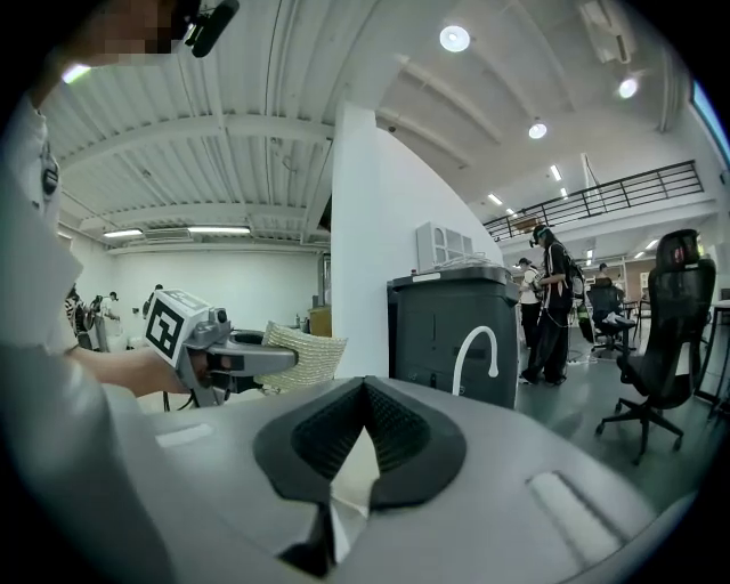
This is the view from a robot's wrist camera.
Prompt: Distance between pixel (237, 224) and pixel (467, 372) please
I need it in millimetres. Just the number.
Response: 3472

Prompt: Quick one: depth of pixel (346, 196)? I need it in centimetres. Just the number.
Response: 77.7

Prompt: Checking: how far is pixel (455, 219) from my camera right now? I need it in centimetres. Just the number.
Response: 244.7

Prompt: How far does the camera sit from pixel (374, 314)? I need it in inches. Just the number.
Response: 31.3

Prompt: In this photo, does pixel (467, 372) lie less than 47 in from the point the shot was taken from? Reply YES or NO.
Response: YES.

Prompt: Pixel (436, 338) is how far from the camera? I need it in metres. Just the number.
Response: 0.657

